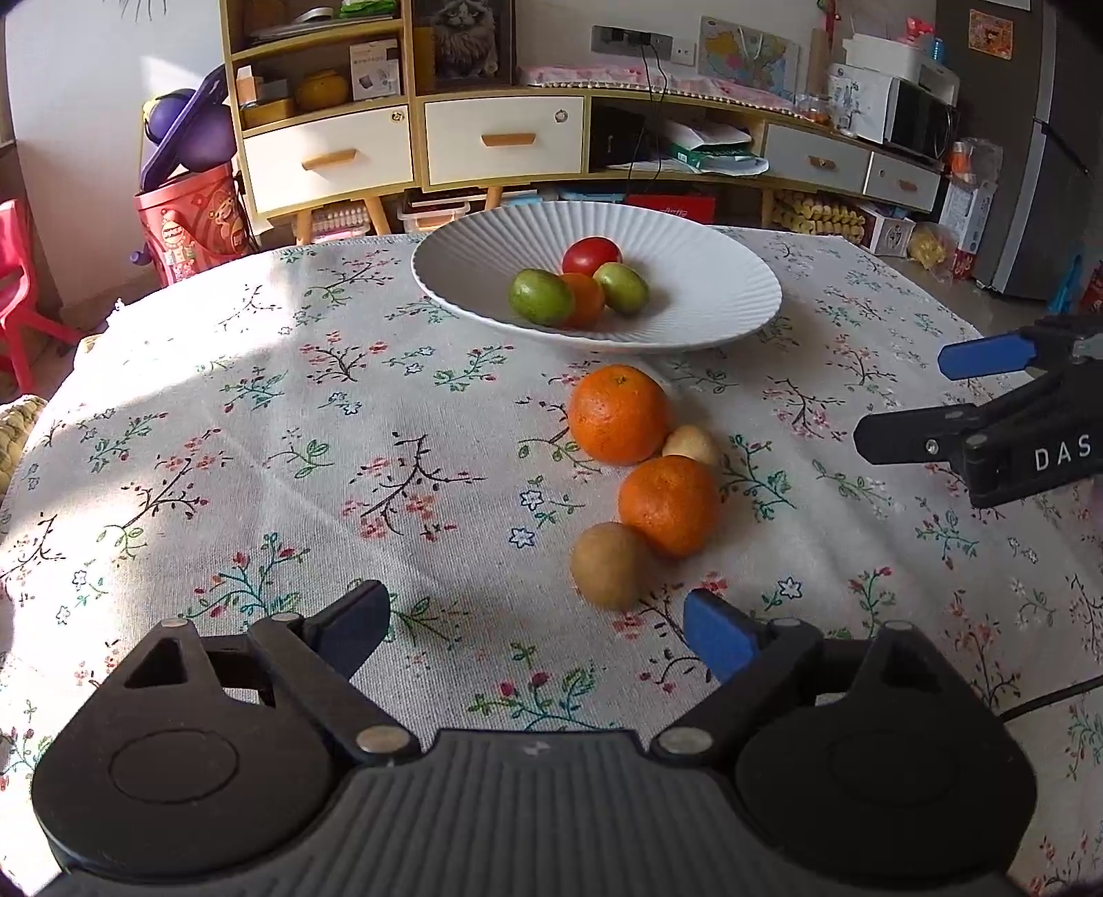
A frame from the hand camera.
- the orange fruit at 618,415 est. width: 4.0 centimetres
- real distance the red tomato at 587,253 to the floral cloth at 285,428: 20.2 centimetres
